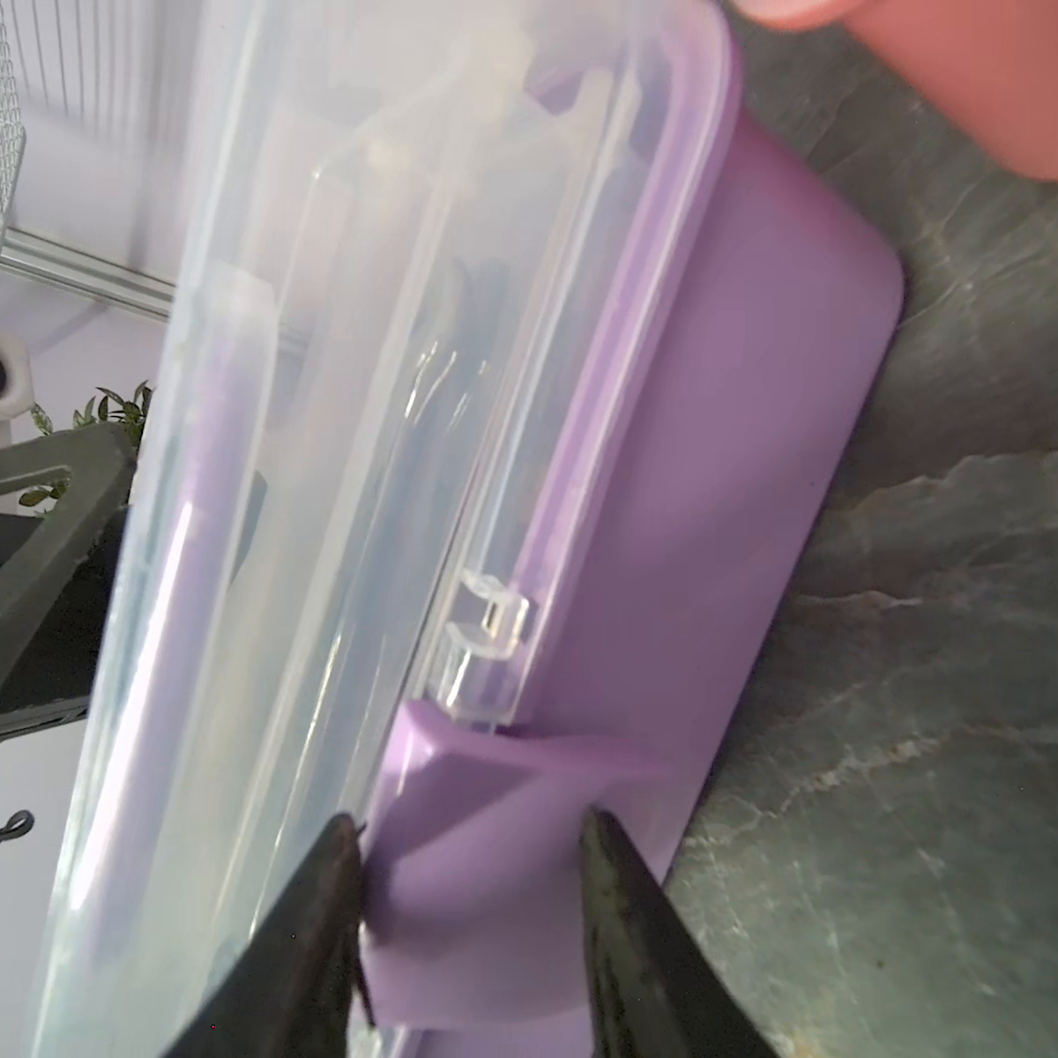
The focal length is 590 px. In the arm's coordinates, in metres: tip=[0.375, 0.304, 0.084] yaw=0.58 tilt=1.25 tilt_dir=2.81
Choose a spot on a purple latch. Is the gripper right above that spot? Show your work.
Purple latch: pixel (488, 777)
Spot straight below the gripper: (754, 841)
Offset right in the picture ≈ 0.016 m, after correcting for the viewing angle (in raw pixels, the point is left of the landing spot)
Offset up in the picture ≈ 0.011 m
Picture right, in the arm's axes = (cos(yaw), sin(yaw)) = (cos(0.58), sin(0.58)) = (0.836, 0.548)
Picture up, in the arm's axes = (-sin(yaw), cos(yaw)) = (-0.548, 0.836)
Move = offset right × picture right + offset up × picture up = 0.016 × (0.836, 0.548) + 0.011 × (-0.548, 0.836) = (0.007, 0.018) m
Goal = tip + move = (0.375, 0.304) + (0.007, 0.018) = (0.382, 0.322) m
Length of the move = √(0.007² + 0.018²) = 0.019 m
Lined up (within 0.02 m)? 0.019 < 0.02, so yes
